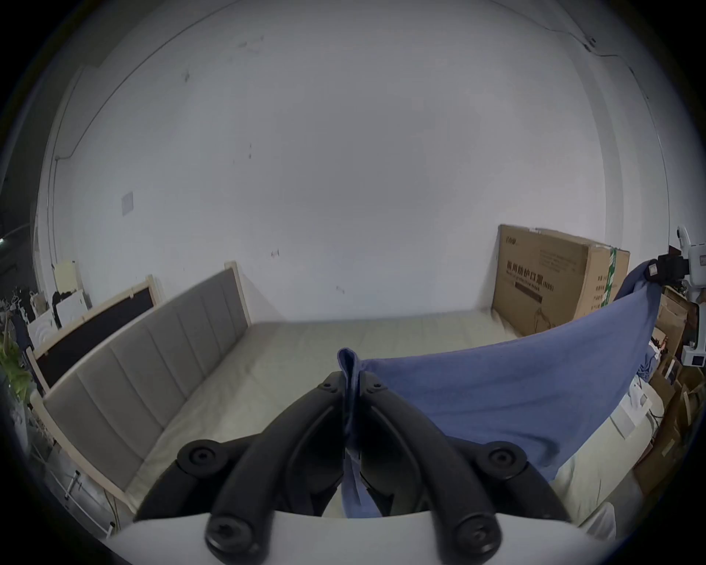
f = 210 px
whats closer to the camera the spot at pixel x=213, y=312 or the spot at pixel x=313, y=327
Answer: the spot at pixel x=213, y=312
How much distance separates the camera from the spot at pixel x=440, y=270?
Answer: 42.0 in
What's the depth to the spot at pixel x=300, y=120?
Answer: 32.7 in
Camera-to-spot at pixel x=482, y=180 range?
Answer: 35.3 in
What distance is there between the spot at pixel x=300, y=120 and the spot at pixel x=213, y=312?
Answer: 40.9 in
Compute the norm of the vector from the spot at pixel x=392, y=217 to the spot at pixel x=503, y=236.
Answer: 25.5 in
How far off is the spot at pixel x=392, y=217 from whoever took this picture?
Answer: 39.1 in
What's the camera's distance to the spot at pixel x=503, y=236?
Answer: 37.4 in
